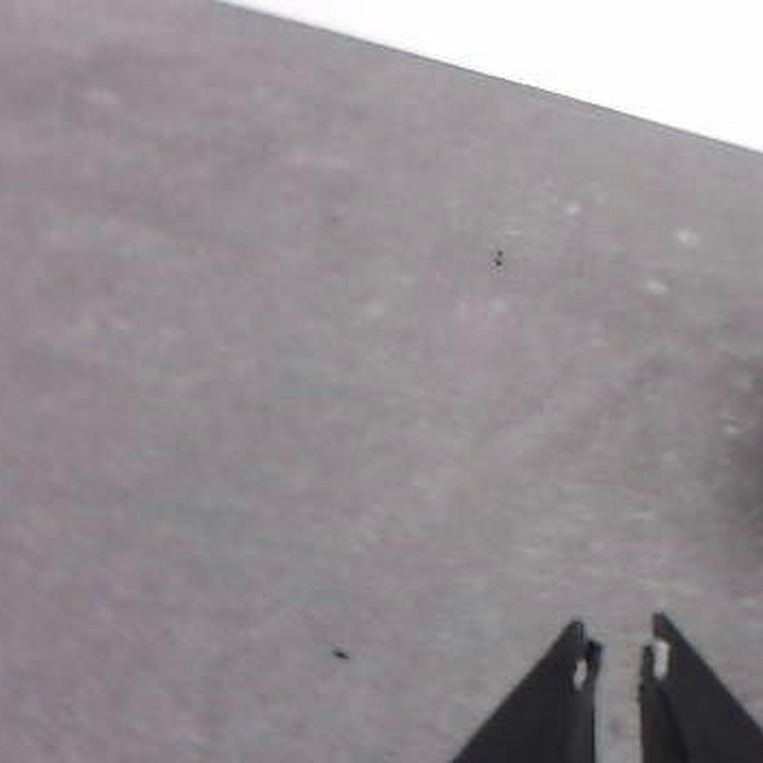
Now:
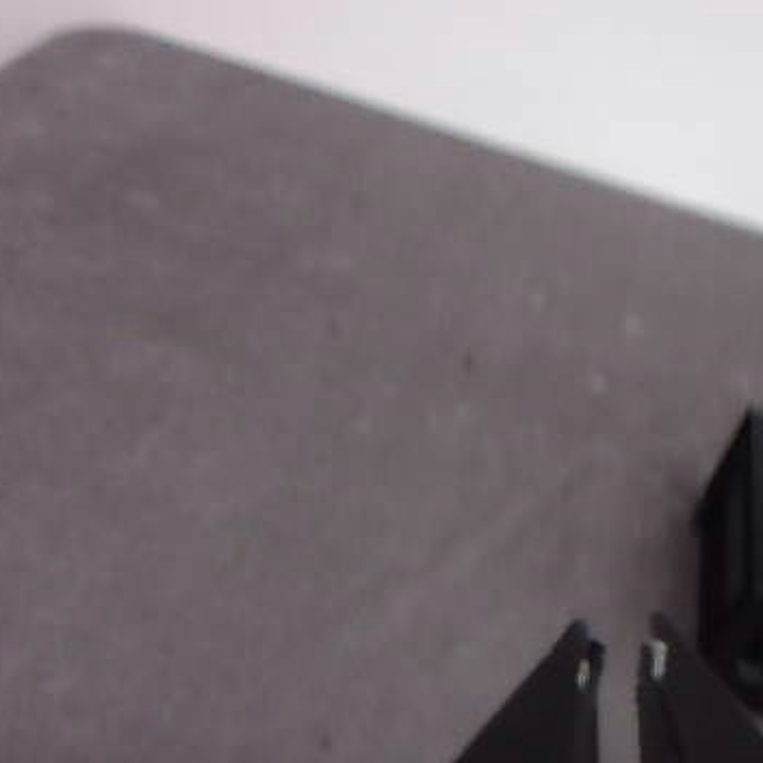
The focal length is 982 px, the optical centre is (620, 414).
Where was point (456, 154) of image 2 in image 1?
[465, 87]
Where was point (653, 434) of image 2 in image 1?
[729, 335]
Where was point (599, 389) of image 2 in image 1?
[657, 291]
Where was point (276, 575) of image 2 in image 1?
[265, 457]
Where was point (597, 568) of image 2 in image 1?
[686, 464]
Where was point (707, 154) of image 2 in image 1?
[748, 79]
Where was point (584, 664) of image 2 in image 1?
on the gripper
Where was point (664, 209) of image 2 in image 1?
[701, 144]
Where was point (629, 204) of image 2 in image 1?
[663, 138]
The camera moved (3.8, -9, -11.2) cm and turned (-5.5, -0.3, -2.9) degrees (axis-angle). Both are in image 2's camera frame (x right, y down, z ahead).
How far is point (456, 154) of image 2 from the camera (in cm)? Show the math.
Match in image 1: (465, 87)
Lens distortion: small
Corrected for the turn = (465, 87) rotated by (5.5, 0.3, 2.9) degrees = (484, -29)
Parallax in y = -29 − 154 = -183 px
Pixels from centre = -29 − 414 = -443 px
Depth = (focal length × move down − pixels from centre × move ahead) ÷ parallax = (982 × (-9) − (-443) × (-11.2)) ÷ (-183) = (-8838 − 4961.6) ÷ (-183) = -13799.6 ÷ (-183) = 75.4 cm
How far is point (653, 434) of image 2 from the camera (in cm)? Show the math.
Match in image 1: (729, 335)
Lens distortion: small
Corrected for the turn = (729, 335) rotated by (5.5, 0.3, 2.9) degrees = (742, 245)
Parallax in y = 245 − 434 = -189 px
Pixels from centre = 245 − 414 = -169 px
Depth = (focal length × move down − pixels from centre × move ahead) ÷ parallax = (982 × (-9) − (-169) × (-11.2)) ÷ (-189) = (-8838 − 1892.8) ÷ (-189) = -10730.8 ÷ (-189) = 56.8 cm
